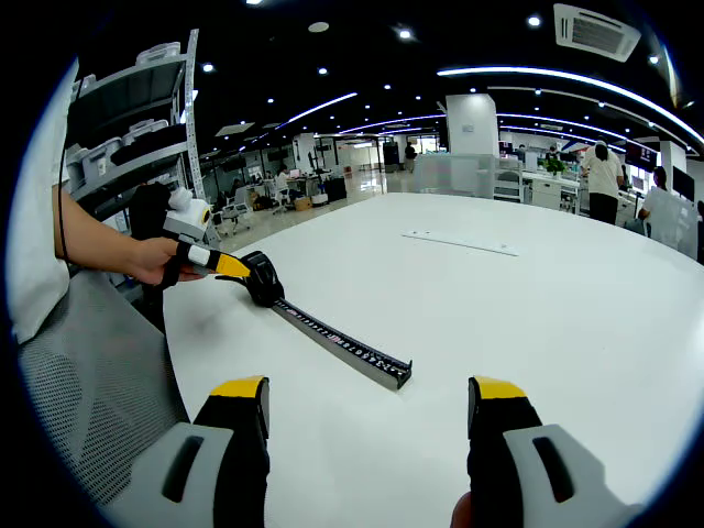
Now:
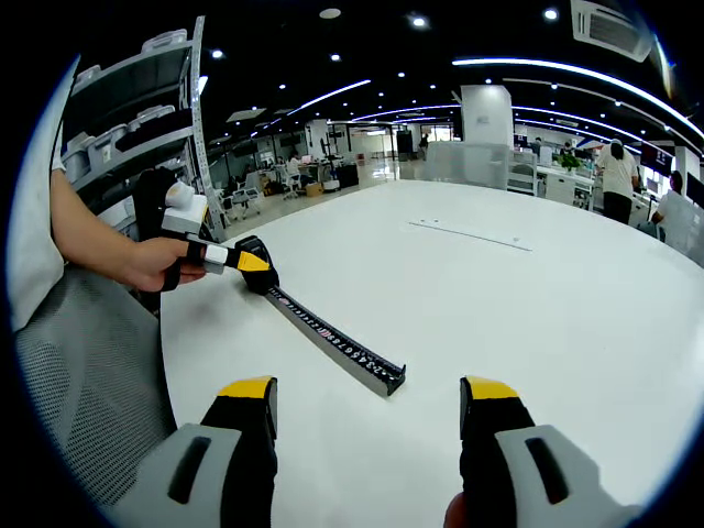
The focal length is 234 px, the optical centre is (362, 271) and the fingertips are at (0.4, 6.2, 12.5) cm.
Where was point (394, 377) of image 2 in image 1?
[402, 372]
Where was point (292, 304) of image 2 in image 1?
[299, 314]
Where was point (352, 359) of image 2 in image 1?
[363, 359]
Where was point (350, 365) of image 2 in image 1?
[360, 365]
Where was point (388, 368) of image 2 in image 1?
[396, 365]
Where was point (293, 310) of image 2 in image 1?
[301, 320]
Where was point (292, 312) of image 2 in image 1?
[300, 322]
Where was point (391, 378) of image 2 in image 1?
[399, 374]
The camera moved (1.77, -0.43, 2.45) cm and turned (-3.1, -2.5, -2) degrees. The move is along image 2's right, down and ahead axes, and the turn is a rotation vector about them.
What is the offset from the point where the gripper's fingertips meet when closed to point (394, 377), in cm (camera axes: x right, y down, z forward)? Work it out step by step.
Same point in image 1: (402, 372)
Lens distortion: small
Corrected for the turn = (402, 372) rotated by (3.1, 2.5, 2) degrees = (408, 360)
Disparity in y = 360 − 377 = -17 px
Pixels from centre = 360 − 271 = 89 px
Depth = (focal length × move down − pixels from centre × move ahead) / disparity = (234 × (-0.43) − 89 × 2.45) / (-17) = (-100.62 − 218.05) / (-17) = -318.67 / (-17) = 18.7 cm
Right of the camera ≈ 2.8 cm
Down from the camera ≈ 9.2 cm
Offset = (right, down, depth) − fingertips = (2.8, 9.2, 18.7) − (0.4, 6.2, 12.5) = (2.4, 3.0, 6.2) cm
Between the fingers? no
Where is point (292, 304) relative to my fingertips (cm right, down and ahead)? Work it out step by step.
Same point in image 1: (299, 314)
Lens distortion: small
Corrected for the turn = (299, 314) rotated by (3.1, 2.5, 2) degrees = (309, 299)
Disparity in x = 309 − 292 = 17 px
Pixels from centre = 309 − 362 = -53 px
Depth = (focal length × move right − pixels from centre × move ahead) / disparity = (234 × 1.77 − (-53) × 2.45) / 17 = (414.18 − (-129.85)) / 17 = 544.03 / 17 = 32.0 cm
Right of the camera ≈ -10.0 cm
Down from the camera ≈ 4.6 cm
Offset = (right, down, depth) − fingertips = (-10.0, 4.6, 32.0) − (0.4, 6.2, 12.5) = (-10.4, -1.6, 19.5) cm
Between the fingers? no
